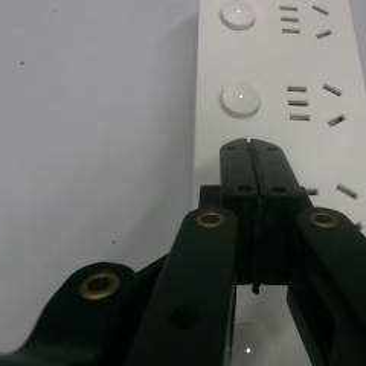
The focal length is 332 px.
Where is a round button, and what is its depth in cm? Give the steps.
Position in the image: (238, 99)
Endpoints: (220, 100), (259, 100)
Span in the image = 259 - 220 = 39 px
Physical span ~ 1.5 cm
Distance from the camera = focal length * physical span / span in the image = 332 * 1.5 / 39 = 12.8 cm
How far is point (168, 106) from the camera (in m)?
0.16
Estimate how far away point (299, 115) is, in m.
0.13
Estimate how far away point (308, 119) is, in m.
0.13
